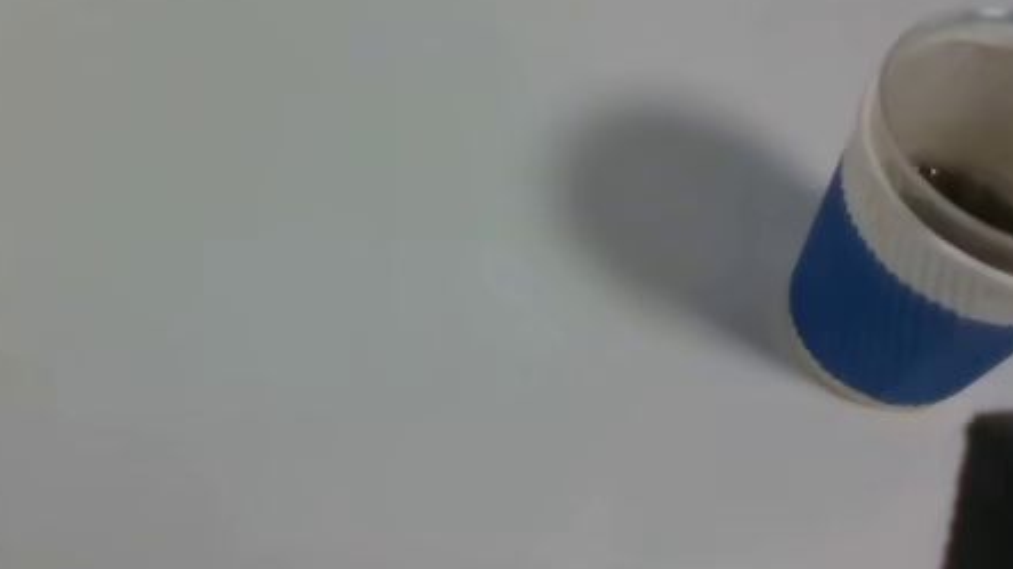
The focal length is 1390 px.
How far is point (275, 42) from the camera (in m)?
0.438
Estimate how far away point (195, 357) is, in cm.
36.2
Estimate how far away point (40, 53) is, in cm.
42.9
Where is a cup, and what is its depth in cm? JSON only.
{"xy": [940, 254], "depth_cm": 29.6}
